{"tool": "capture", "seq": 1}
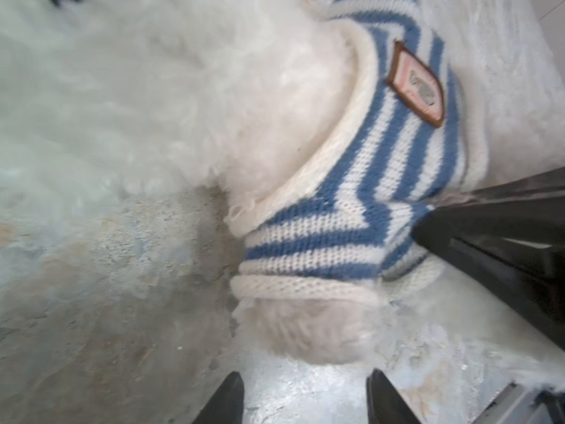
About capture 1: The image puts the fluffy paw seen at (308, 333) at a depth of 9.1 cm.
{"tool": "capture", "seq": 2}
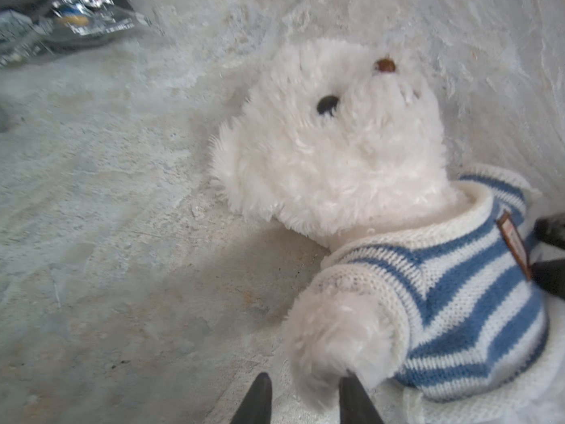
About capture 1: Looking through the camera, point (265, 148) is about 10.4 cm away.
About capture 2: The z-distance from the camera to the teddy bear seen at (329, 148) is 14.6 cm.
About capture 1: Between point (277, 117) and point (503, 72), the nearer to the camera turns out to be point (277, 117).
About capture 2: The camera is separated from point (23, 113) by 19.6 cm.
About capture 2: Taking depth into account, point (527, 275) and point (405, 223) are 7.6 cm apart.
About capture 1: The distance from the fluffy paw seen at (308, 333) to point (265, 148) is 6.5 cm.
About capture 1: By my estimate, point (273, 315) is 9.8 cm from the camera.
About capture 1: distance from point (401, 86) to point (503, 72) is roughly 36.0 cm
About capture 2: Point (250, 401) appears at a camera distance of 7.5 cm.
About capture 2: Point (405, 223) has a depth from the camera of 13.5 cm.
